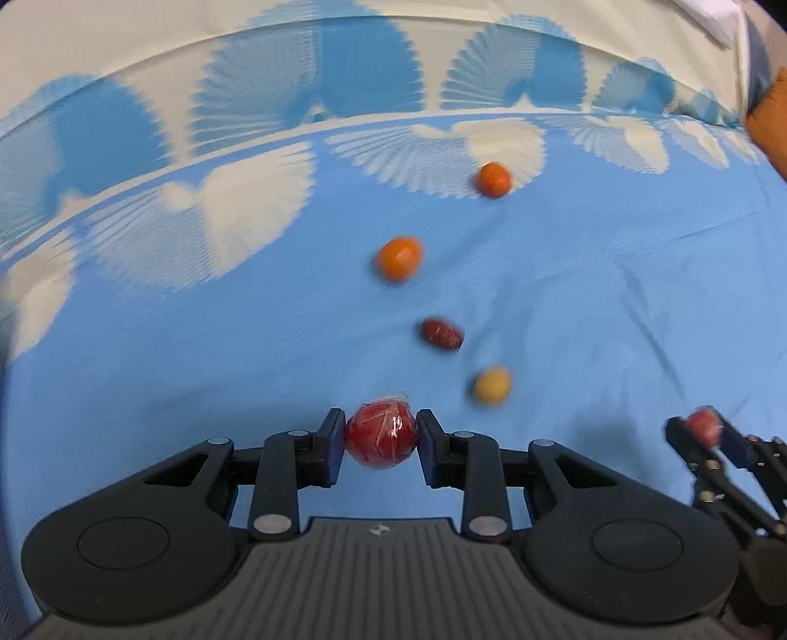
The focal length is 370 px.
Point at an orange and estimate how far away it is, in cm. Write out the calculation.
Position in the image: (400, 258)
Edges: (377, 259), (422, 259)
Span in the image = 422 - 377 = 45 px
True span: about 3.6 cm
Depth = focal length * true span / span in the image = 370 * 3.6 / 45 = 29.6 cm
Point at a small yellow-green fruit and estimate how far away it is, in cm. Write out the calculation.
Position in the image: (493, 385)
Edges: (492, 367), (492, 404)
Span in the image = 404 - 367 = 37 px
True span: about 2.6 cm
Depth = focal length * true span / span in the image = 370 * 2.6 / 37 = 26.0 cm
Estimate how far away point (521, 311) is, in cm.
28.5
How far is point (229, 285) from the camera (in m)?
0.30
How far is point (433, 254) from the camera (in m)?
0.31
